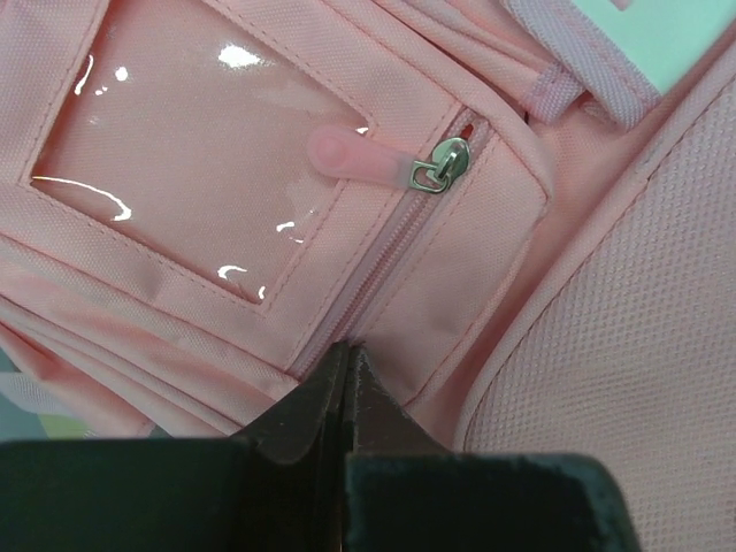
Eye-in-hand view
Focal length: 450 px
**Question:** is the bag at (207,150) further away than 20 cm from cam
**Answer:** no

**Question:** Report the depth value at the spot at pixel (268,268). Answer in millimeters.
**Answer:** It's 129 mm away.

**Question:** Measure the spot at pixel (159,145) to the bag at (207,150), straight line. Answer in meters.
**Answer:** I get 0.013 m.

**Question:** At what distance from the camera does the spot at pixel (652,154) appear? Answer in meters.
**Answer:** It's 0.114 m away.

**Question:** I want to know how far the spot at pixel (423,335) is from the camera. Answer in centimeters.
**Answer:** Approximately 13.6 cm.

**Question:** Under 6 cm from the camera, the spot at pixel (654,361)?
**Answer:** no

